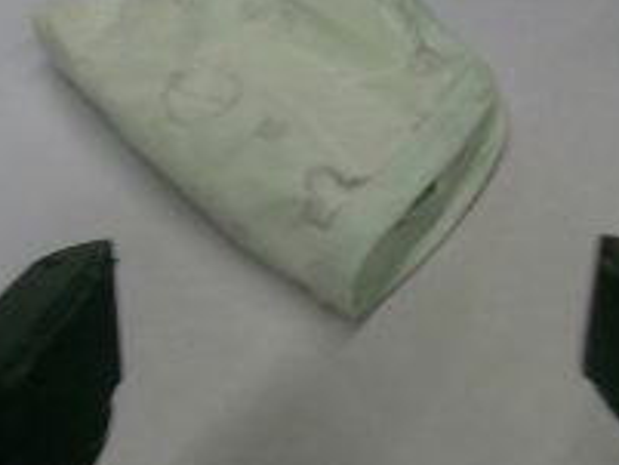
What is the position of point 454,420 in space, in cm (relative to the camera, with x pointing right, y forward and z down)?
(3.1, 14.5, 4.1)

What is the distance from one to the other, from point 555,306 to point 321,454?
0.225ft

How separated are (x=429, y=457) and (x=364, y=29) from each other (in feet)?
0.402

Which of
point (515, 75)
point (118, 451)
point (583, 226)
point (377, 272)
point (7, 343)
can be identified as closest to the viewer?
point (7, 343)

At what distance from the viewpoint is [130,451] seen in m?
0.138

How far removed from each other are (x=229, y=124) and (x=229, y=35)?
0.036 m

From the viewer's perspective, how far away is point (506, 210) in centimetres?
18.3

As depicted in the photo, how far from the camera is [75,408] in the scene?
0.077 metres

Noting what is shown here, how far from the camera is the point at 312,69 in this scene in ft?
0.628

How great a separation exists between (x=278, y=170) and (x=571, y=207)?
8.1 cm

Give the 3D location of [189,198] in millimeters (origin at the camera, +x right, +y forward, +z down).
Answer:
(-33, 181, -9)

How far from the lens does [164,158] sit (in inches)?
7.03

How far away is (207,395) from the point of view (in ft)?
0.479

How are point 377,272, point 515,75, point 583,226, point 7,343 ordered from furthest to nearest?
point 515,75
point 583,226
point 377,272
point 7,343

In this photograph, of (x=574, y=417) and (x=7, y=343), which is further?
(x=574, y=417)

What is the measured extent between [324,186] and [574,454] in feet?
0.266

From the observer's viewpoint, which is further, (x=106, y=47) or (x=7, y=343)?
(x=106, y=47)

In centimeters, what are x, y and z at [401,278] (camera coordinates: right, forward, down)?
(2.3, 16.8, 1.2)

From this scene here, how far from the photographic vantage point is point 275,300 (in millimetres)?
162

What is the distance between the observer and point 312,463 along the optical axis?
0.138 m

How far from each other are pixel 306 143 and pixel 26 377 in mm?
118

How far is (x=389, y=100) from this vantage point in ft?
0.607

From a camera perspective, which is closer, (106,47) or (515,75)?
(106,47)
